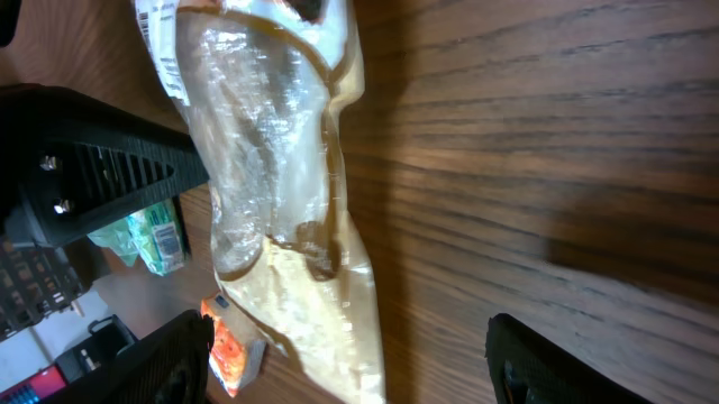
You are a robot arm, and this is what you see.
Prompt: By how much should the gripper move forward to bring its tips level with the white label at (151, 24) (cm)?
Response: roughly 7.4 cm

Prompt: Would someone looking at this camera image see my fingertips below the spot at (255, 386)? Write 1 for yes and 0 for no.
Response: 0

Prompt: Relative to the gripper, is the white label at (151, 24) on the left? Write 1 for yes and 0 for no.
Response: 1

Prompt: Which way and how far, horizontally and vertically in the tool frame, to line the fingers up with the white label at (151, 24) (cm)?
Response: left by 7.5 cm; up by 7.5 cm

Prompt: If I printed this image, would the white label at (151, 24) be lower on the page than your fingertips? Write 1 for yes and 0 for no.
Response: 0

